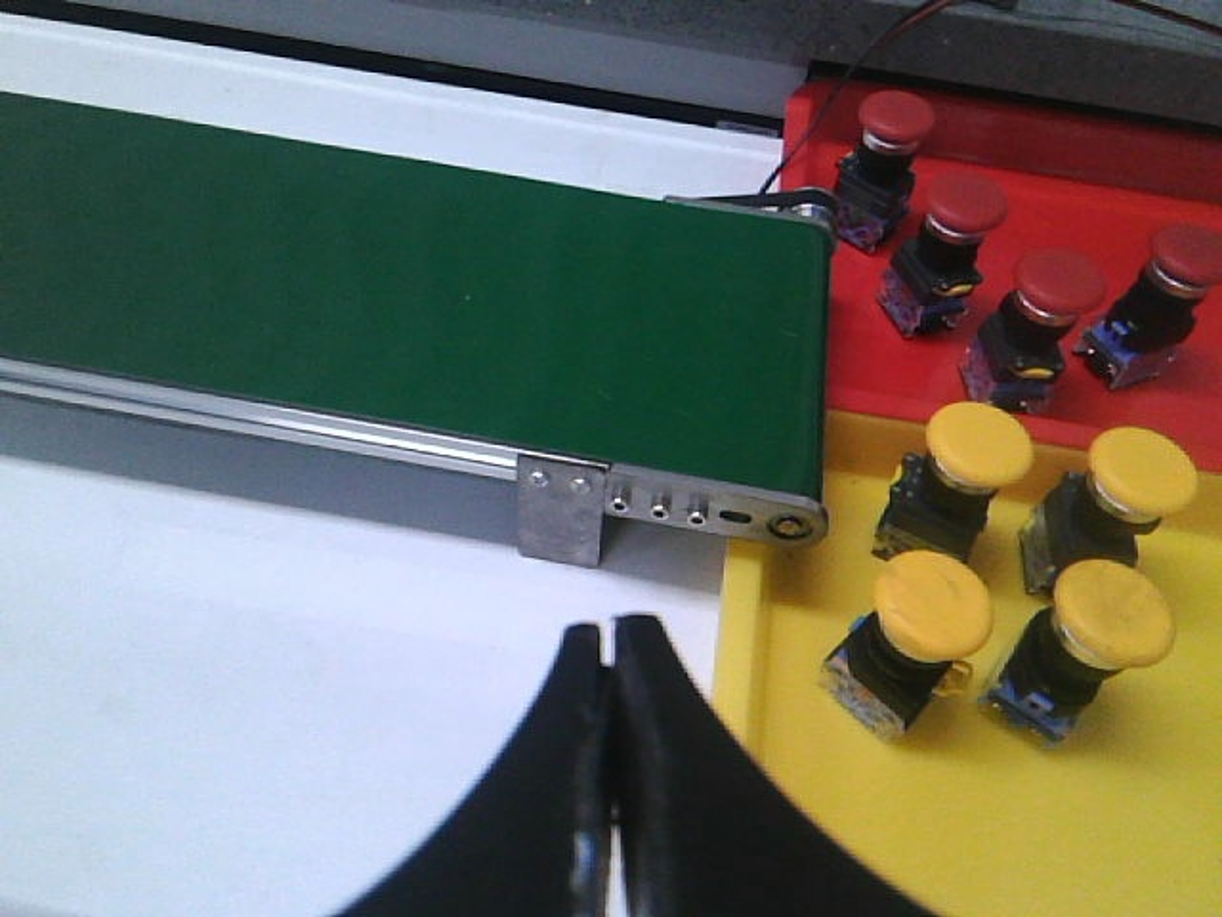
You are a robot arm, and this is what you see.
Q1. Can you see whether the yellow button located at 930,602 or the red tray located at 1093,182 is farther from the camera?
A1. the red tray

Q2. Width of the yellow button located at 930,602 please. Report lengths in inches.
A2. 1.5 inches

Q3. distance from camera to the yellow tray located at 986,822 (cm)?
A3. 33.6 centimetres

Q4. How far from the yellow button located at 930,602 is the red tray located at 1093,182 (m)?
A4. 0.381 metres

